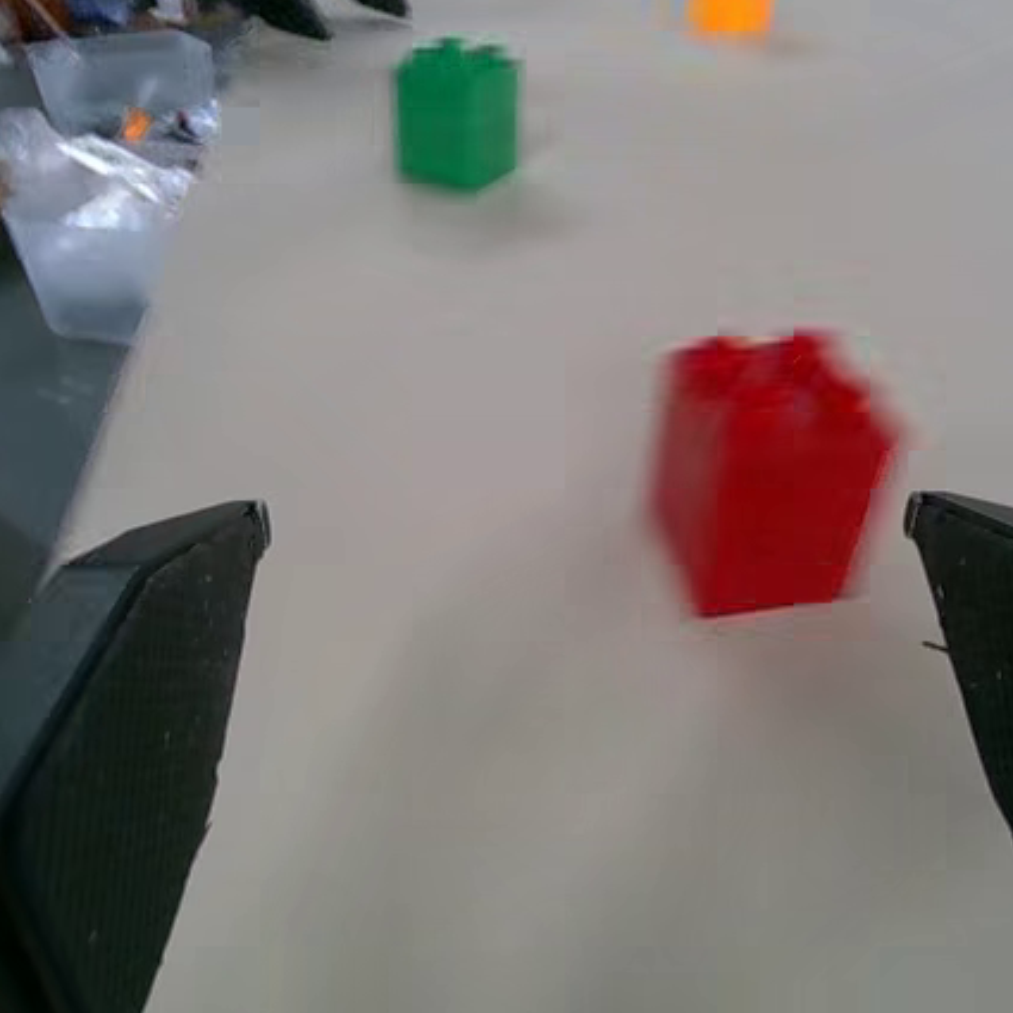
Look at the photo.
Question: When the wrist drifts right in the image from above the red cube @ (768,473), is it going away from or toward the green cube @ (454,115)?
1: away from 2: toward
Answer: 1

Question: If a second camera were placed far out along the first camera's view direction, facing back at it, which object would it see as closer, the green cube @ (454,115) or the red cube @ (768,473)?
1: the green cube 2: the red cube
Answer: 1

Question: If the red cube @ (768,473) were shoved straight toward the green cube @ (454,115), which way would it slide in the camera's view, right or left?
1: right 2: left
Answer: 2

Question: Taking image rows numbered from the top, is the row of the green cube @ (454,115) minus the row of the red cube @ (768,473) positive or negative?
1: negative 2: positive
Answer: 1

